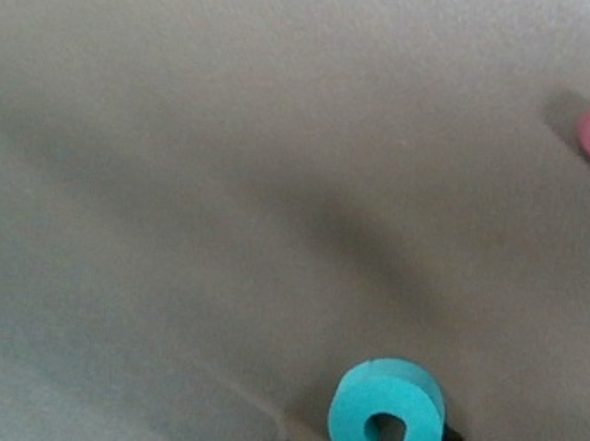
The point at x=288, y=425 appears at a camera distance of 0.157 meters.
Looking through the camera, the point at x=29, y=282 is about 0.161 meters away.
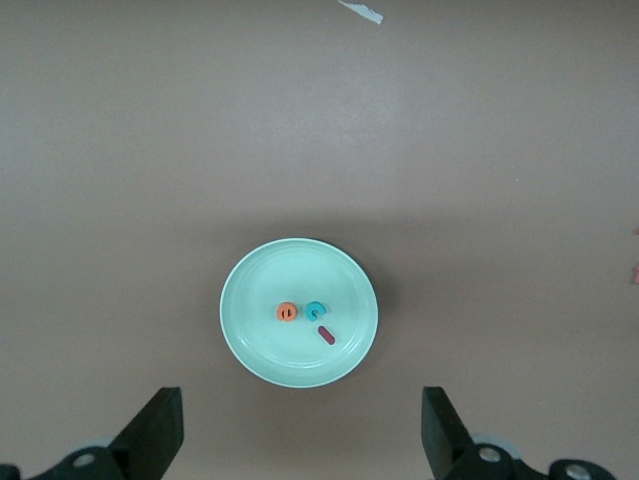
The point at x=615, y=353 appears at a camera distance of 0.520 meters.
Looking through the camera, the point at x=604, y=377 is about 0.526 meters away.
